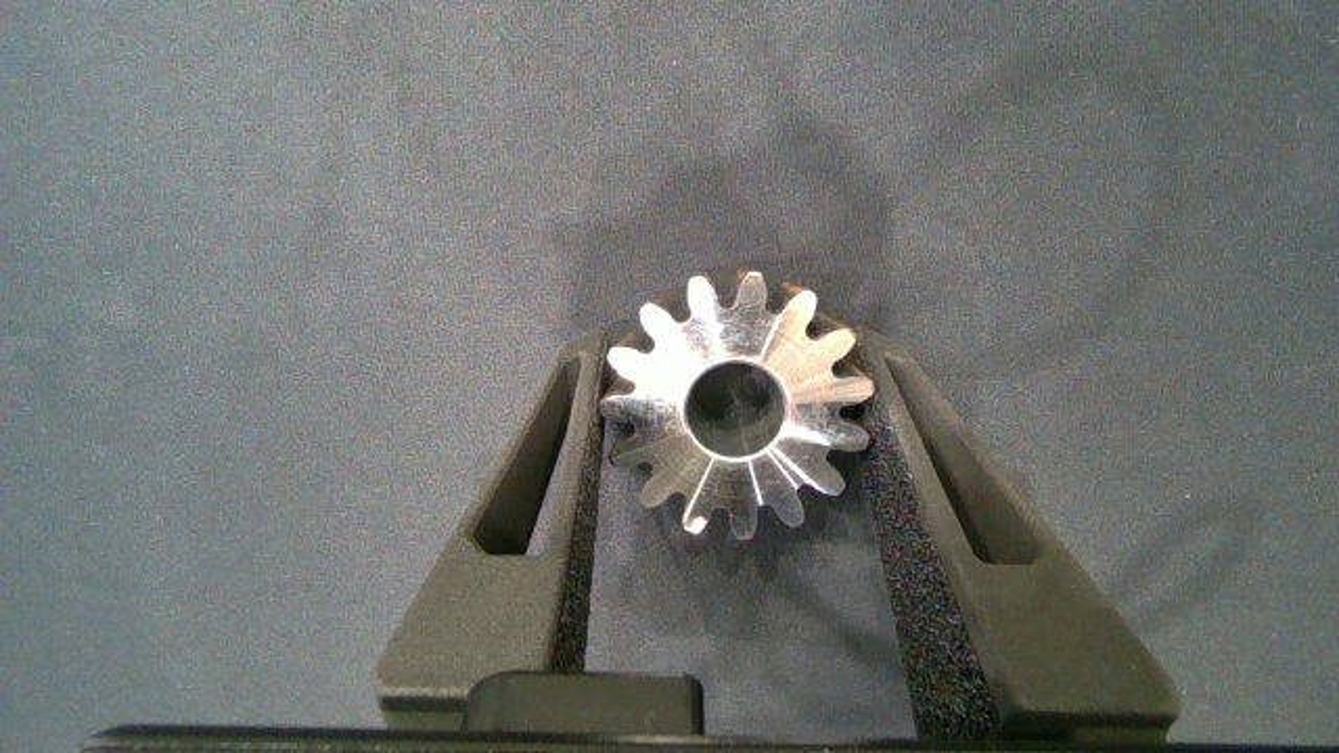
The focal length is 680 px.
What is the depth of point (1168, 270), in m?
0.120
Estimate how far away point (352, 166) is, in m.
0.126
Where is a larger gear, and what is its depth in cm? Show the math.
Pixel: (737, 429)
Edges: (726, 512), (746, 272)
Size in the image = √((746 − 726)² + (512 − 272)²) = 241 px
Real size ≈ 3.6 cm
Distance = focal length × real size / size in the image = 680 × 3.6 / 241 = 10.2 cm
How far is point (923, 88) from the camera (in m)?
0.117
